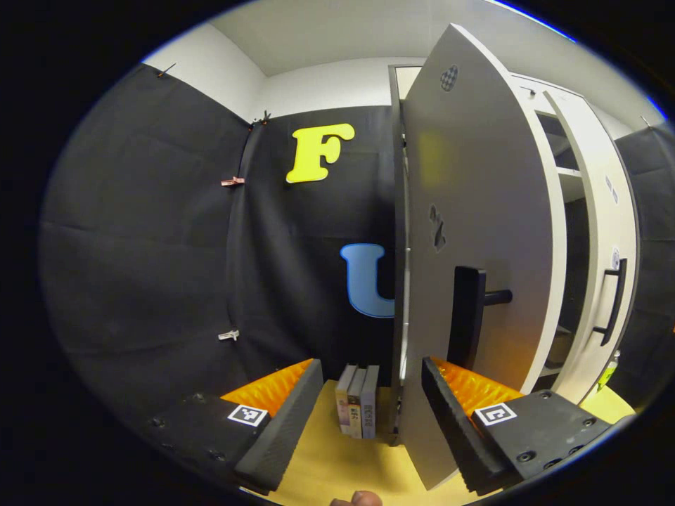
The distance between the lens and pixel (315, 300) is 917mm.
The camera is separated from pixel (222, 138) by 794mm.
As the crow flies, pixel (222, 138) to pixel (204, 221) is 440mm.
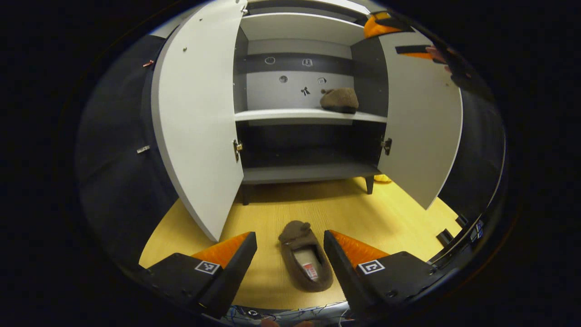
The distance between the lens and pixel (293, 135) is 643mm.
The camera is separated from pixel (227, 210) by 266mm.
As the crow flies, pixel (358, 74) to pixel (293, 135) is 455mm.
